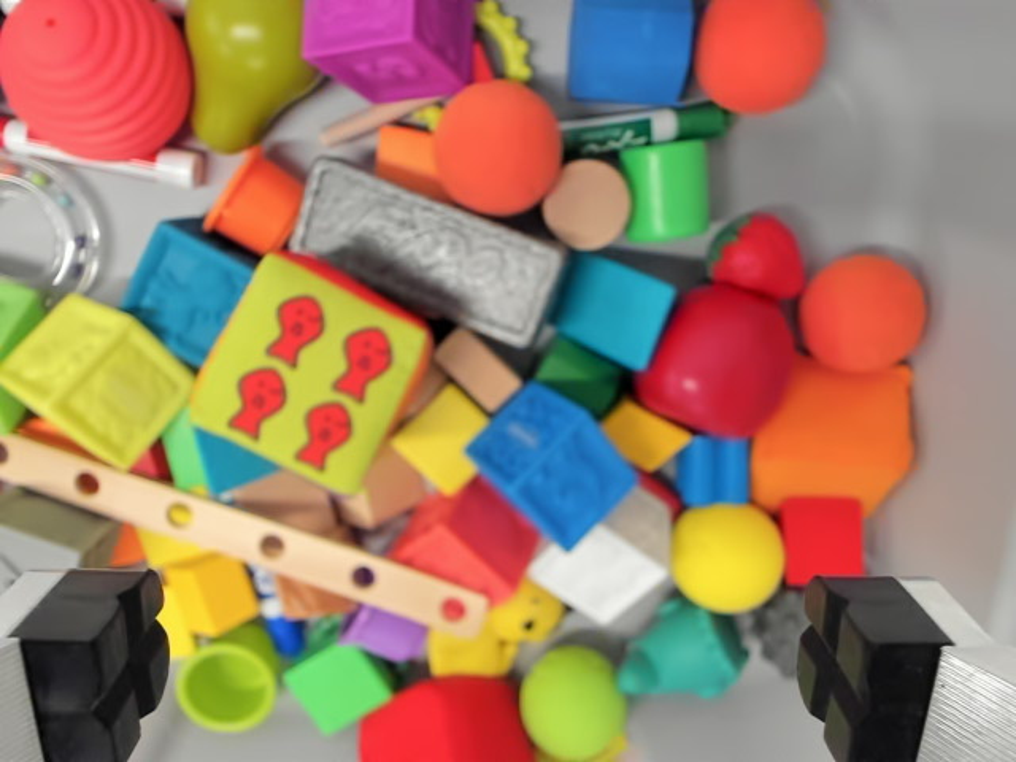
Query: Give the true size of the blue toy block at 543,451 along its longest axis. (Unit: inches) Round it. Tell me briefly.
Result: 3 inches.
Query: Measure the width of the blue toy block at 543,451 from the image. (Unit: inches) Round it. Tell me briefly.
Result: 2 inches
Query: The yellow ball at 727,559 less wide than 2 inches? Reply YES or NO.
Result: NO
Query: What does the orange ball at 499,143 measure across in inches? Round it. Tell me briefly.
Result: Probably around 2 inches.
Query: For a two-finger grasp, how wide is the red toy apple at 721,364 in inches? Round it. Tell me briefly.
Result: Something like 3 inches.
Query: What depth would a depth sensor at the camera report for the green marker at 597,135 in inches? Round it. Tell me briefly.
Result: 16 inches or so.
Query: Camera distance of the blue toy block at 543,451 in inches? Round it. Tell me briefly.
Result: About 15 inches.
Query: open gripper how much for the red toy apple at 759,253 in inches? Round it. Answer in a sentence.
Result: It's about 2 inches across.
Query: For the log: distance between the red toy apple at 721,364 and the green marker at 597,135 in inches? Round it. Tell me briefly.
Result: 5 inches
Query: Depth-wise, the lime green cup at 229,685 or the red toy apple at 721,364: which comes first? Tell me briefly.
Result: The red toy apple, it seems.
